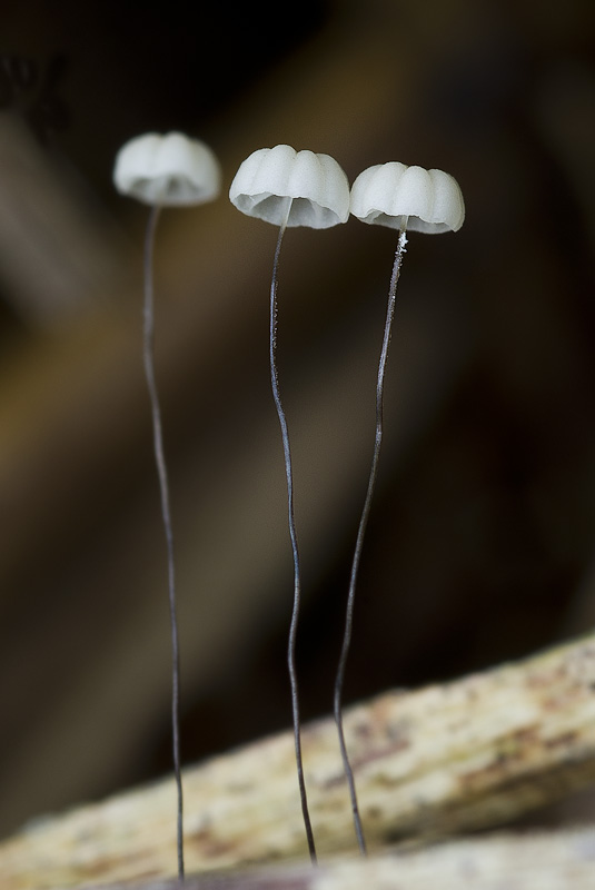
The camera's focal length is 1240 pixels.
Q1. Is the surface at <387, 174> in excess of 5 centimeters from the lens?
[1] Yes [2] No
A1. 1

Q2. Is the white mushroom cap near <294, 184> in excess of 3.4 centimeters from the lens?
[1] No [2] Yes
A2. 2

Q3. Is the surface at <536, 698> in excess of 6.8 centimeters from the lens?
[1] Yes [2] No
A3. 1

Q4. Is the thin dark stem near <165, 507> in excess of 11 centimeters from the lens?
[1] Yes [2] No
A4. 2

Q5. Is the white mushroom near <164, 188> in excess of 20 centimeters from the lens?
[1] No [2] Yes
A5. 1

Q6. Is the surface at <478, 710> in excess of 4 centimeters from the lens?
[1] No [2] Yes
A6. 2

Q7. What's the depth to the surface at <458, 714>?
[1] 9.1 centimeters [2] 18.7 centimeters
A7. 1

